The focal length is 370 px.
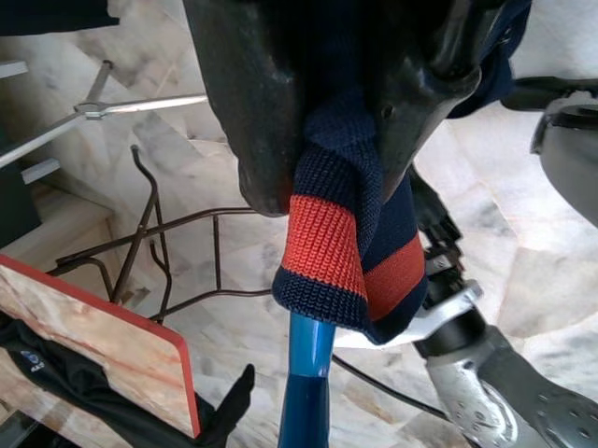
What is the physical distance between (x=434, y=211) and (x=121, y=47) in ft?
3.771

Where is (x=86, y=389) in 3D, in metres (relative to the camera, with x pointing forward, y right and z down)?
(0.815, -0.465, 0.348)

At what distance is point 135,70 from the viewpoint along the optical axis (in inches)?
44.56

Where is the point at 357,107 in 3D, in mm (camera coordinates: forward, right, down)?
(65, 10, -21)

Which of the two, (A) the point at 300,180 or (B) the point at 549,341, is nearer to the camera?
(A) the point at 300,180

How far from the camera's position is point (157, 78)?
1.118 meters

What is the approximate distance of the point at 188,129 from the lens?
1.171m

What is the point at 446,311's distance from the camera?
0.301m

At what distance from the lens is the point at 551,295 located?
1.016 metres

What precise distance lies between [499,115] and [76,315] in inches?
38.02

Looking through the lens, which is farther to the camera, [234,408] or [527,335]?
[527,335]

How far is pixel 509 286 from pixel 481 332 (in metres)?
0.871

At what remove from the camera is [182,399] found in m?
0.734

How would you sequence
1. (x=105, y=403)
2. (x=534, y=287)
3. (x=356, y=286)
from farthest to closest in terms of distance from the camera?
(x=534, y=287)
(x=105, y=403)
(x=356, y=286)

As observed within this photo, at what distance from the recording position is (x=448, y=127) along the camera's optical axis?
887 mm

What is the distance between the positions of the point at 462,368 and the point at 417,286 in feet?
0.764

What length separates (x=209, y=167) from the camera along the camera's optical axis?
1223mm

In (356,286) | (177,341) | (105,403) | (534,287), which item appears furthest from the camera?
(534,287)

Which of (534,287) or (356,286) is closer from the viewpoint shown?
(356,286)

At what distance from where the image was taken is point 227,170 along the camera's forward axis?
120.3cm

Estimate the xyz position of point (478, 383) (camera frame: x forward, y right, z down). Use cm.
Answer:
(29.1, 14.1, 11.9)

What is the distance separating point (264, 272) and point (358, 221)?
1389 millimetres

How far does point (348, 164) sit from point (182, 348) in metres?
0.650
